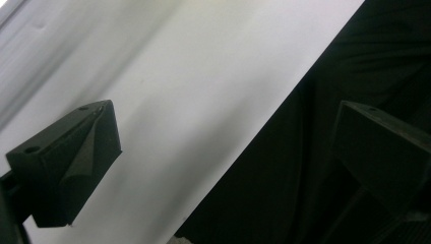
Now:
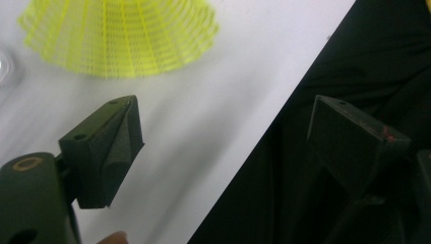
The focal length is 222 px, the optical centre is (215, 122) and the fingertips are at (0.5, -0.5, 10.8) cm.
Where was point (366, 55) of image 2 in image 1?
[414, 9]
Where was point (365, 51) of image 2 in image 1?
[414, 4]
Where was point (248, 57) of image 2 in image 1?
out of view
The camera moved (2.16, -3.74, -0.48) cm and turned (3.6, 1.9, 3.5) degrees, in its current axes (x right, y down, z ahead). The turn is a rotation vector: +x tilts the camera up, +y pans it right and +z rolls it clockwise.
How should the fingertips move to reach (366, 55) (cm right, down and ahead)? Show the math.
Match in image 1: (414, 9)
Lens distortion: small
With the camera's turn undone = (414, 9) rotated by (-3.6, -1.9, -3.5) degrees = (389, 18)
Disparity in y = 18 − 55 = -37 px
Pixels from centre = 18 − 122 = -104 px
Depth = (focal length × move down − pixels from centre × move ahead) ÷ disparity = (222 × (-3.74) − (-104) × (-0.48)) ÷ (-37) = (-830.28 − 49.92) ÷ (-37) = -880.2 ÷ (-37) = 23.8 cm
Right of the camera ≈ 16.4 cm
Down from the camera ≈ -7.3 cm
Offset = (right, down, depth) − fingertips = (16.4, -7.3, 23.8) − (0.5, -0.5, 10.8) = (15.9, -6.8, 13.0) cm
Would closing now pinch that exact spot? no
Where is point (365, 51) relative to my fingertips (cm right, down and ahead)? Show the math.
Match in image 1: (414, 4)
Lens distortion: small
With the camera's turn undone = (414, 4) rotated by (-3.6, -1.9, -3.5) degrees = (389, 13)
Disparity in y = 13 − 51 = -38 px
Pixels from centre = 13 − 122 = -109 px
Depth = (focal length × move down − pixels from centre × move ahead) ÷ disparity = (222 × (-3.74) − (-109) × (-0.48)) ÷ (-38) = (-830.28 − 52.32) ÷ (-38) = -882.6 ÷ (-38) = 23.2 cm
Right of the camera ≈ 15.9 cm
Down from the camera ≈ -7.5 cm
Offset = (right, down, depth) − fingertips = (15.9, -7.5, 23.2) − (0.5, -0.5, 10.8) = (15.4, -7.0, 12.4) cm
Would closing now pinch that exact spot? no
